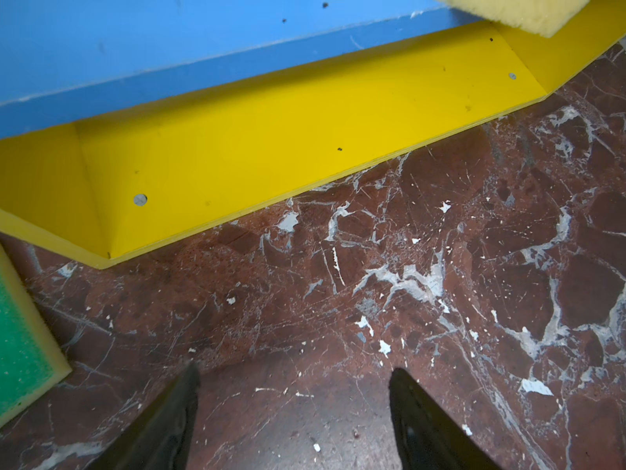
Scanning the camera image from right to left, does the pale yellow sponge at pixel (541, 17) show up earlier than the gripper?
A: no
B: yes

B: yes

To look directly at the pale yellow sponge at pixel (541, 17), should a person facing the camera head-on turn right or left?
A: left
B: right

A: left

